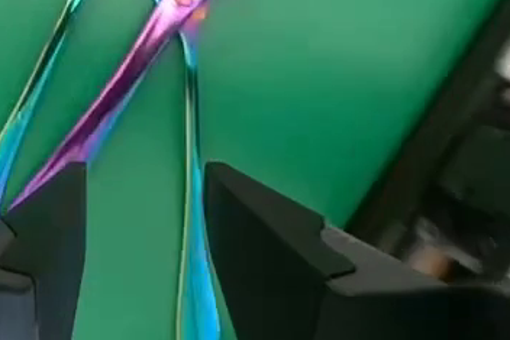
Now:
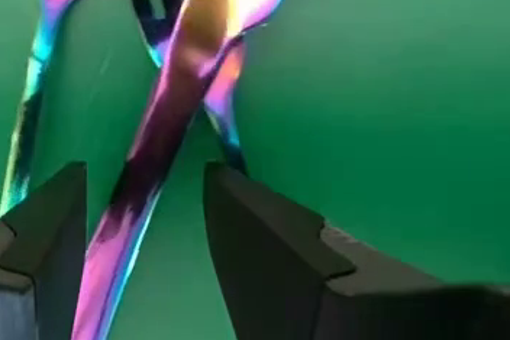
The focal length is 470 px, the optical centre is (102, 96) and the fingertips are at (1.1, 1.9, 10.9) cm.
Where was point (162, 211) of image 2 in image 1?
[126, 123]
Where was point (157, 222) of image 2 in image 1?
[119, 129]
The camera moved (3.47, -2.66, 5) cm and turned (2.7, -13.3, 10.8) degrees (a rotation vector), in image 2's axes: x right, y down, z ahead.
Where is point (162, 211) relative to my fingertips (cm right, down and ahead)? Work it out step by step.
Match in image 1: (126, 123)
Lens distortion: small
Without the rotation = (126, 123) rotated by (-2.7, 13.3, -10.8) degrees = (246, 131)
Parallax in x = 246 - 162 = 84 px
Pixels from centre = 246 - 102 = 144 px
Depth = (focal length * move right - pixels from centre * move ahead) / parallax = (470 * 3.47 - 144 * 5) / 84 = (1630.9 - 720) / 84 = 910.9 / 84 = 10.8 cm
Right of the camera = (x - centre x) * depth / focal length = (162 - 102) * 10.8 / 470 = 1.4 cm
Down from the camera = (y - centre y) * depth / focal length = (211 - 96) * 10.8 / 470 = 2.6 cm
Offset = (right, down, depth) - fingertips = (1.4, 2.6, 10.8) - (1.1, 1.9, 10.9) = (0.3, 0.7, -0.1) cm
Between the fingers? yes
